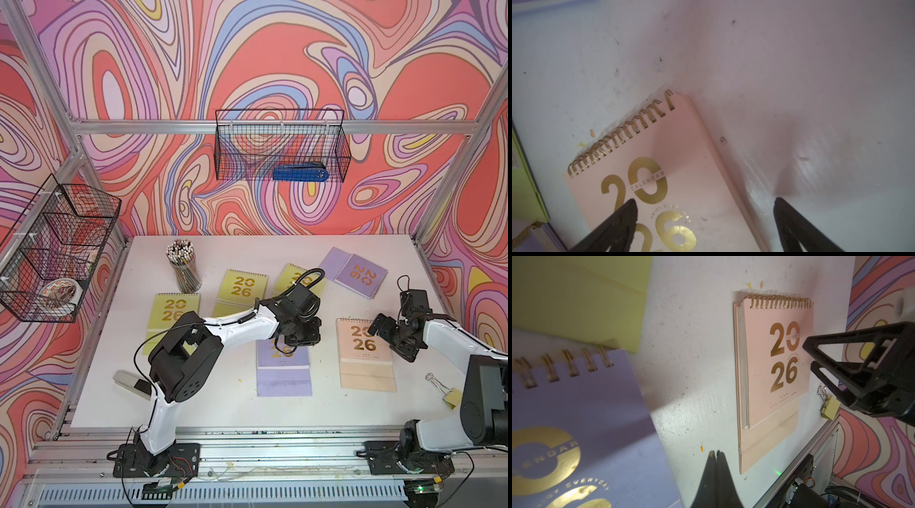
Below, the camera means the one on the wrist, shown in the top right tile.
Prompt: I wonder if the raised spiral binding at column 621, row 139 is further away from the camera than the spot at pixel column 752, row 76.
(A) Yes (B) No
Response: (A)

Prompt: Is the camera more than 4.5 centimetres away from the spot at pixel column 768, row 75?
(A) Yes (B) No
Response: (A)

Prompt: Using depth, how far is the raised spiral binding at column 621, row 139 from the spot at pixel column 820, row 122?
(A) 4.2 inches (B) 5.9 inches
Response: (B)

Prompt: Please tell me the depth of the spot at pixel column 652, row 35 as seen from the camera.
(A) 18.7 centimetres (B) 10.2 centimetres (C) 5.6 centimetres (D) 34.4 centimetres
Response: (B)

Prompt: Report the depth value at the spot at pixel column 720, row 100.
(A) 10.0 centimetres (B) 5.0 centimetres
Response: (A)

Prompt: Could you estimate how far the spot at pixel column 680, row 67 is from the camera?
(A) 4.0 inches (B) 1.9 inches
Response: (A)

